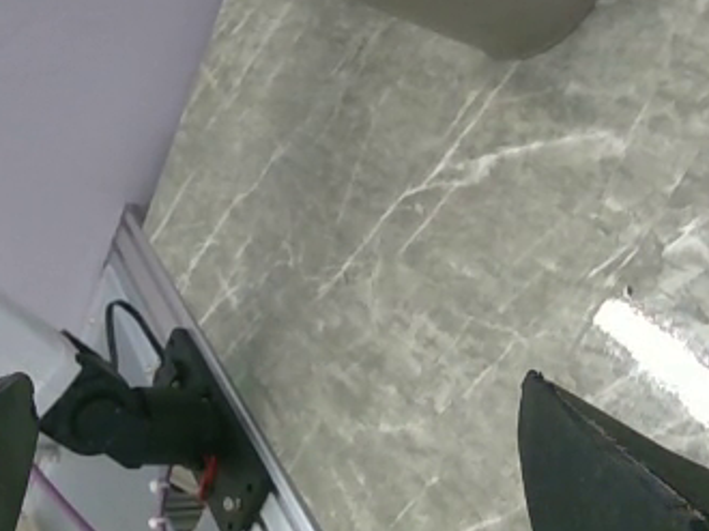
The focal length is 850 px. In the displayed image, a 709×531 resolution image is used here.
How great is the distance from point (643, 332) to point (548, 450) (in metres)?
0.28

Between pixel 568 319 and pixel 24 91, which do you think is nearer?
pixel 568 319

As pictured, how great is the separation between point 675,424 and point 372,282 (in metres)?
0.23

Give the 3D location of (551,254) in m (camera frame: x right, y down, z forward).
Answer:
(0.100, -0.005, 0.441)

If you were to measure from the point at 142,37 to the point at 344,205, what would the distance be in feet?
1.08

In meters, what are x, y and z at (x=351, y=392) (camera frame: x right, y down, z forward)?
(-0.003, 0.083, 0.554)

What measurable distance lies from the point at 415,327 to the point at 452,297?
35mm

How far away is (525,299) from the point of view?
451 mm

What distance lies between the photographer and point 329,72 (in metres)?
0.62

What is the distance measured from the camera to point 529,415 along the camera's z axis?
142 millimetres

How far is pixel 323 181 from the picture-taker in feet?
2.00

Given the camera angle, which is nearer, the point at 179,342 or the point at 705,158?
the point at 705,158

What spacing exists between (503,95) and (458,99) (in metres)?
0.04

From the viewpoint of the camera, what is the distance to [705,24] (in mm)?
390

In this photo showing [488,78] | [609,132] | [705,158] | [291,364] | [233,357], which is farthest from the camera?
[233,357]

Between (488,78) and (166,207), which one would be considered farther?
(166,207)

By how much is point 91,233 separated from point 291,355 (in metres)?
0.37

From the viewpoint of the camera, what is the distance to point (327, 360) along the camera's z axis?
579 millimetres

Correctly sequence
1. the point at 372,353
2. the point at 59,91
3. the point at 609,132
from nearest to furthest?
the point at 609,132 < the point at 372,353 < the point at 59,91

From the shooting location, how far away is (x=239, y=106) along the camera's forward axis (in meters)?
0.72

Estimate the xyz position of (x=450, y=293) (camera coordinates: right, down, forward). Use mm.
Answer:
(55, 16, 495)

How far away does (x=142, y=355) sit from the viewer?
80.9 cm

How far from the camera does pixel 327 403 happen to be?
57.2 centimetres
